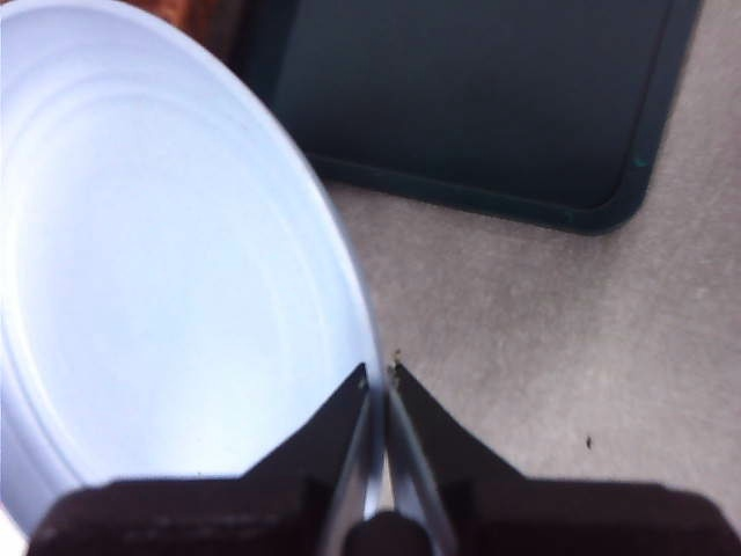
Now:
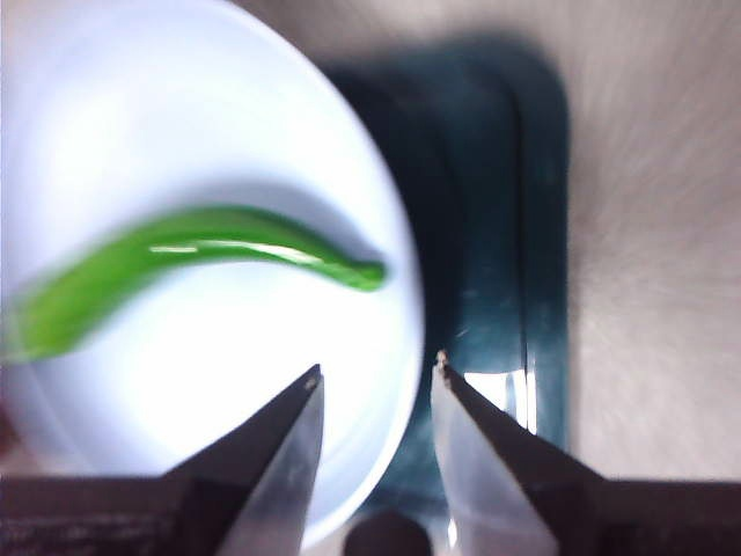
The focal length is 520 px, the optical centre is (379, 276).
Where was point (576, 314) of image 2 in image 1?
[681, 91]
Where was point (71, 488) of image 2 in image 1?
on the gripper
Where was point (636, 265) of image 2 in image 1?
[723, 67]
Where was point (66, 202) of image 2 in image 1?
out of view
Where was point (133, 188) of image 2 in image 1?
out of view
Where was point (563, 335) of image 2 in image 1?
[671, 99]
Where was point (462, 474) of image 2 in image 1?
on the gripper
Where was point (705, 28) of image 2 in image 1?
out of view
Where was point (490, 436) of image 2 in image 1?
on the gripper
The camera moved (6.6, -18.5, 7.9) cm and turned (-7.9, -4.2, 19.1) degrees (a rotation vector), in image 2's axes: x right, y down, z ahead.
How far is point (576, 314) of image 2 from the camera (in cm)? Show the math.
In image 1: (681, 91)
Lens distortion: small
With the camera's turn undone = (681, 91) rotated by (7.9, 4.2, -19.1) degrees = (659, -113)
Disparity in y = -113 − 314 = -427 px
Pixels from centre = -113 − 276 = -389 px
Depth = (focal length × move down − pixels from centre × move ahead) / disparity = (520 × (-18.5) − (-389) × 7.9) / (-427) = (-9620 − (-3073.1)) / (-427) = -6546.9 / (-427) = 15.3 cm
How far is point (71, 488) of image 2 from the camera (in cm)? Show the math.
In image 1: it moves with the camera, so can't triangulate
Estimated depth ≈ 5.7 cm
